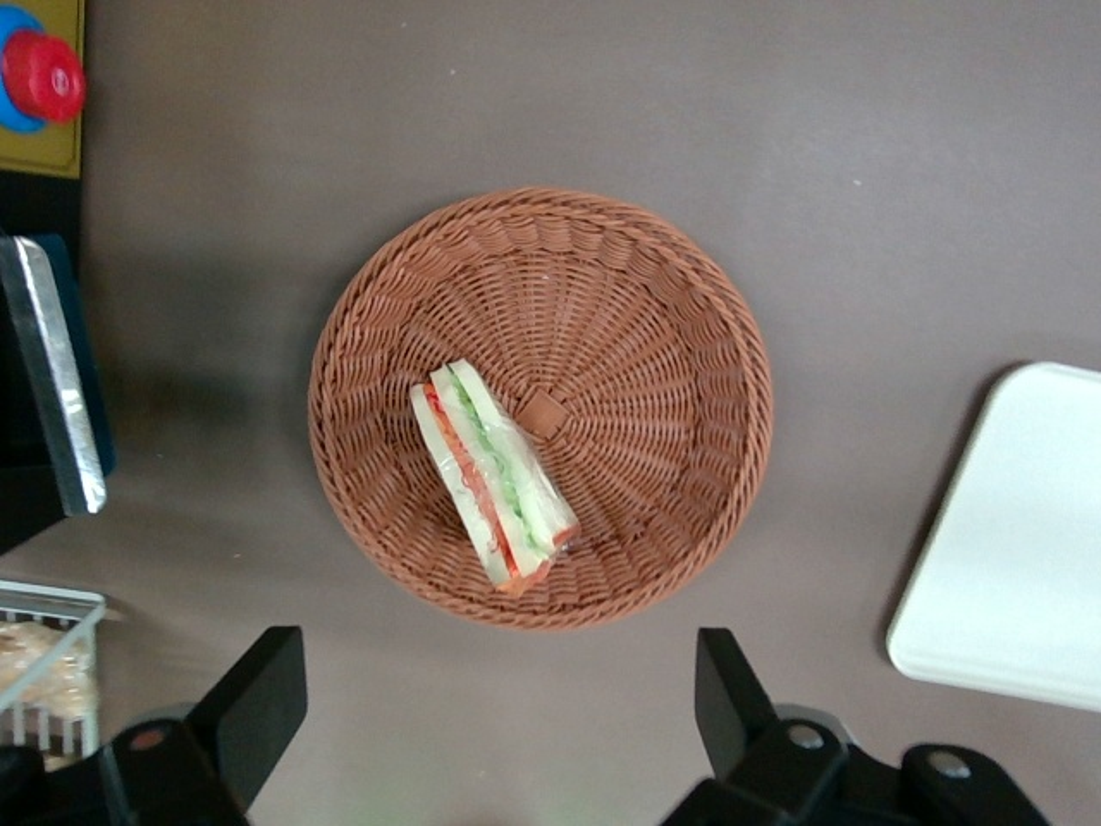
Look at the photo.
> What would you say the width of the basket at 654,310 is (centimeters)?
29.4 centimeters
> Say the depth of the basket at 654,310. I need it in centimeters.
It's about 44.5 centimeters away.
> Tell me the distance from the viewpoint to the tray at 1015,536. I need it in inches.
That's 20.1 inches.
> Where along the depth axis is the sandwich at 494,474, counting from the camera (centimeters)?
Roughly 40.1 centimeters from the viewpoint.
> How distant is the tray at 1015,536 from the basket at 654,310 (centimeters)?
They're about 33.8 centimeters apart.
